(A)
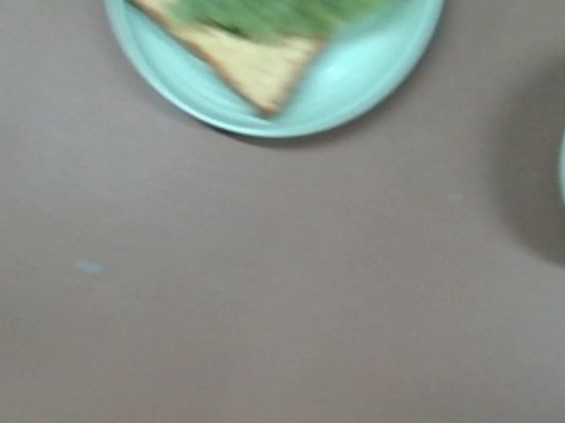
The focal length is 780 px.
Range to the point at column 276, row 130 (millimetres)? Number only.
477

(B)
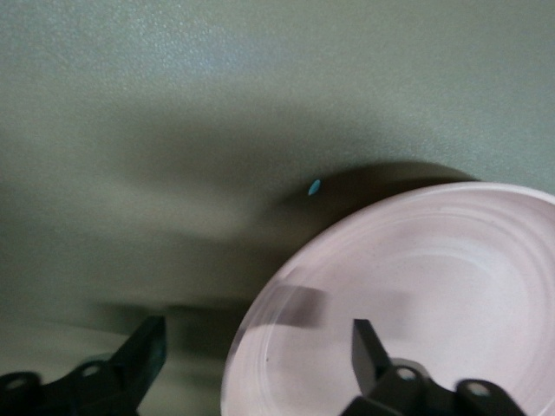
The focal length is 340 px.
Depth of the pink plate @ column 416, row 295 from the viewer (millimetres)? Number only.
164

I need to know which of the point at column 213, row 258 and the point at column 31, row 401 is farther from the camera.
point at column 213, row 258

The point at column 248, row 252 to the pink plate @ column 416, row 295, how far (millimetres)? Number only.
86

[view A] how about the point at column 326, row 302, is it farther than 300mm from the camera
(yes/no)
Yes

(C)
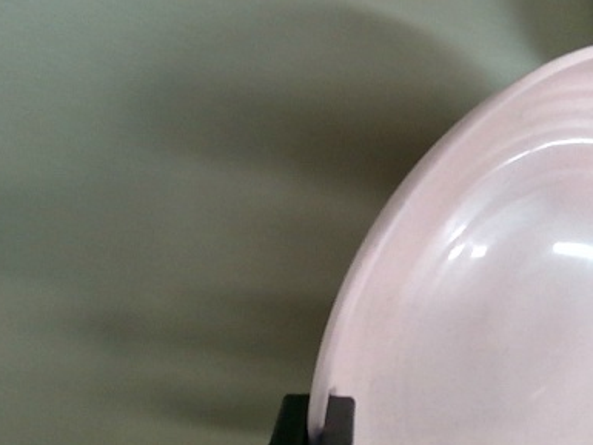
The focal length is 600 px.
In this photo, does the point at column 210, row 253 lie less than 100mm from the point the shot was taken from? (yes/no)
No

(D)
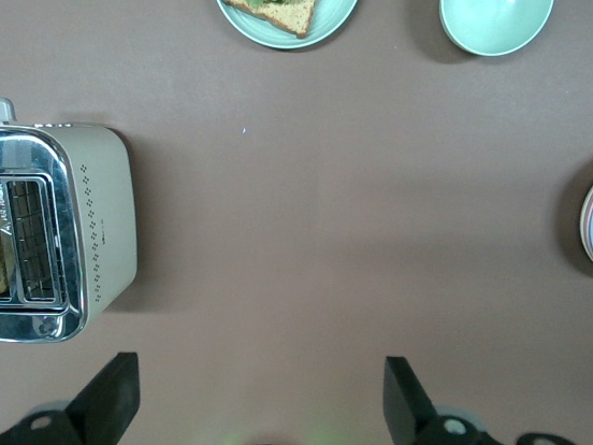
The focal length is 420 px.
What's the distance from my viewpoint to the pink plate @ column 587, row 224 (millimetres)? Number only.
590

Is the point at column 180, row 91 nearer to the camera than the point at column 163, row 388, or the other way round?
point at column 180, row 91

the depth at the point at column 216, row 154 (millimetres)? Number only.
598

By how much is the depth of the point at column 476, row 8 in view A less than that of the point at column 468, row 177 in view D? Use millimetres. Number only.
109

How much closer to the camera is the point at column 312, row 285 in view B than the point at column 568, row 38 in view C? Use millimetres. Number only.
102

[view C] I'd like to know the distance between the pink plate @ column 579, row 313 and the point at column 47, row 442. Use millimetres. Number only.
234

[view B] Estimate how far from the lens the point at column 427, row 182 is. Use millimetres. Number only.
147

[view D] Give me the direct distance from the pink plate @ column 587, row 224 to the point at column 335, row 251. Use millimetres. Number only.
355

